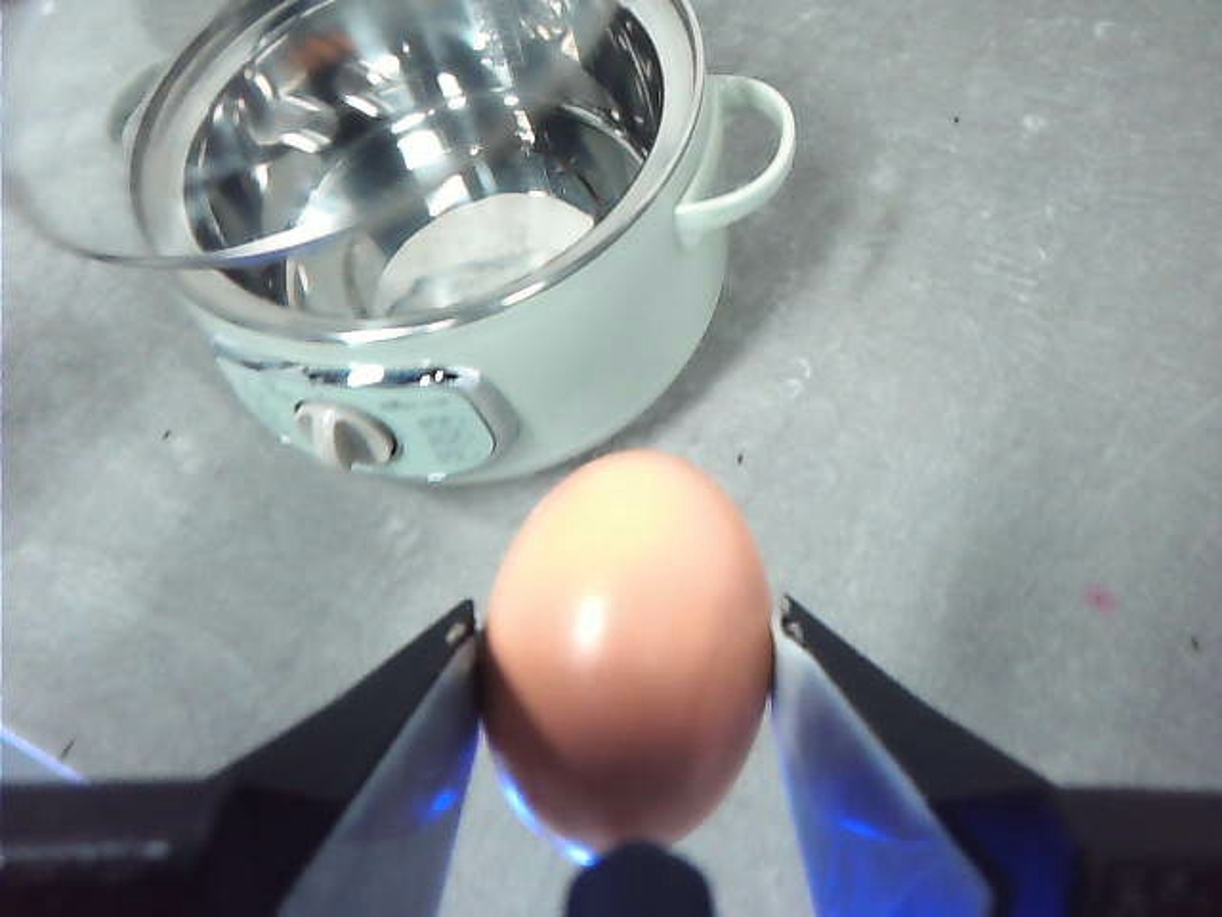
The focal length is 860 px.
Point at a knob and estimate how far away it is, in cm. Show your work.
Pixel: (346, 438)
Endpoints: (300, 429), (396, 448)
Apparent span = sqrt((396 - 300)^2 + (448 - 429)^2) = 98 px
Physical span ≈ 3.9 cm
Depth = focal length * physical span / apparent span = 860 * 3.9 / 98 = 34.2 cm
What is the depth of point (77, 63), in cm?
62.6
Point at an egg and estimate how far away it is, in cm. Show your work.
Pixel: (631, 606)
Endpoints: (484, 651), (770, 651)
Apparent span = 770 - 484 = 286 px
Physical span ≈ 3.9 cm
Depth = focal length * physical span / apparent span = 860 * 3.9 / 286 = 11.7 cm
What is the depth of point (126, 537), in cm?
43.3
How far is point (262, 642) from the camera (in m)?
0.398
